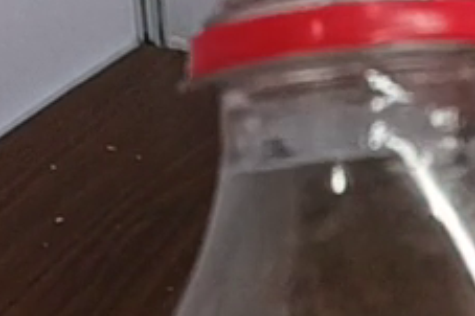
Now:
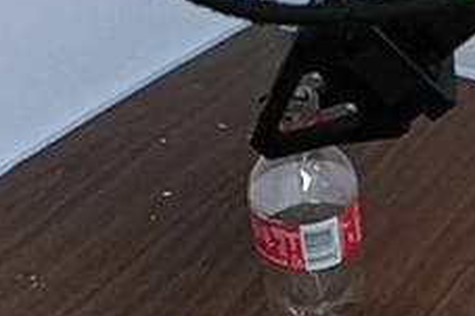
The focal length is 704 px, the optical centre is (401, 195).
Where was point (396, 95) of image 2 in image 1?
moved
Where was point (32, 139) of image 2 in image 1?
out of view
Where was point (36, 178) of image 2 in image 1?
out of view
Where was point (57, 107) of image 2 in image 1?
out of view
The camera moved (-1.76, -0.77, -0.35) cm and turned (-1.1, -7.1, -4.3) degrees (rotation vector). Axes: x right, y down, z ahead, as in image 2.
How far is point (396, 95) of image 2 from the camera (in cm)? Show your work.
In image 1: it moved, so can't triangulate
Depth ≈ 29.2 cm
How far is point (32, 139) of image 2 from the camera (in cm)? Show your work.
In image 1: out of view, so can't triangulate
Depth ≈ 63.1 cm
